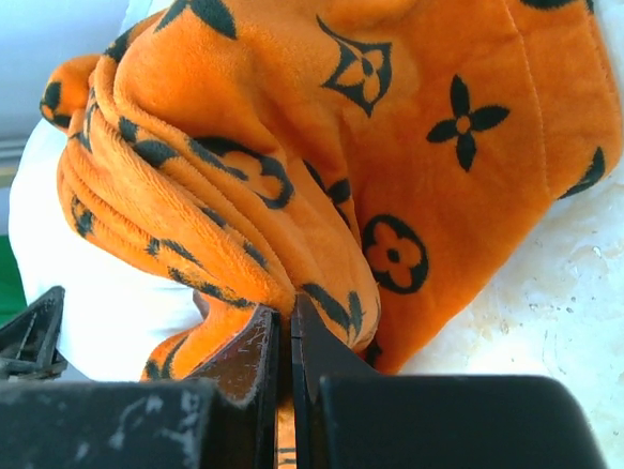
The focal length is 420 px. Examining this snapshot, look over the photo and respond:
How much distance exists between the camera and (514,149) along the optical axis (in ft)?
0.727

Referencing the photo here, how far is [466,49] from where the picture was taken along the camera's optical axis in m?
0.224

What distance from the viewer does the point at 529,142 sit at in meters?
0.217

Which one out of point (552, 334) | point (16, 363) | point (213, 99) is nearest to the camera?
point (213, 99)

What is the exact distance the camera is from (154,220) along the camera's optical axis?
138 millimetres

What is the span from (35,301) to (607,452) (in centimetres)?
49.4

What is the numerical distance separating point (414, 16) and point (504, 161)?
90 millimetres

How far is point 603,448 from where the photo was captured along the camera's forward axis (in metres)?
0.248

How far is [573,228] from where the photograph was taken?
0.234m

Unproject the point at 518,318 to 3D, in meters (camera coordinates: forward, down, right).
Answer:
(0.270, 0.054, 0.133)

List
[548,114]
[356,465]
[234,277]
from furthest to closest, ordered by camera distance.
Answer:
[548,114], [234,277], [356,465]

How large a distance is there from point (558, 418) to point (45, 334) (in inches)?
19.20

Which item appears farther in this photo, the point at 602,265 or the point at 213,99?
the point at 602,265

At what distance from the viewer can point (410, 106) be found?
239 mm

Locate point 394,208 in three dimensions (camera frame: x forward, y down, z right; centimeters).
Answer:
(25.4, -1.6, 4.9)

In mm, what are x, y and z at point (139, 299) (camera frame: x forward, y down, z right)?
(358, 56, -149)

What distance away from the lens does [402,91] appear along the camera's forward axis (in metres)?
0.234

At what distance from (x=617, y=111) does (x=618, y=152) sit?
0.062 feet

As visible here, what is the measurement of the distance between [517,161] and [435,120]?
50mm

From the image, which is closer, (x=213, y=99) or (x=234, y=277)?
(x=234, y=277)

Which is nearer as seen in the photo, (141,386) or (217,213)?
(141,386)

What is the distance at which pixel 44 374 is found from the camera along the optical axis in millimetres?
415
